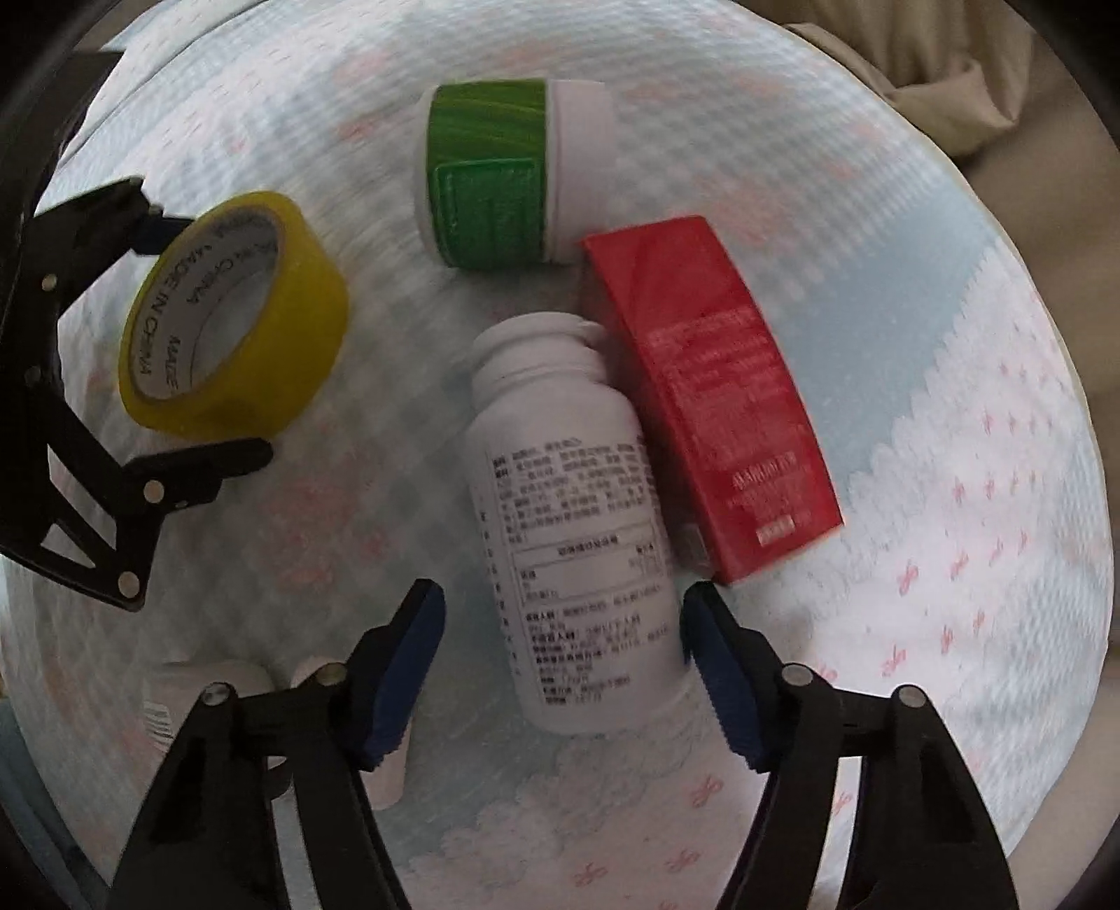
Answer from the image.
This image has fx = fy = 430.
> From the viewpoint of the camera, is the red box at (736, 459) to the right or left of the white pill bottle?
a) right
b) left
a
> Judging by the image, which way, down or up, should the white pill bottle go to reach the white lid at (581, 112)?
a) down
b) up
b
> Is the 0.7 in opening of the gripper wide enough for the white pill bottle?
a) No
b) Yes
a
> Up or down in the image: which way must the red box at (736, 459) move to reach the white lid?
a) down
b) up
b
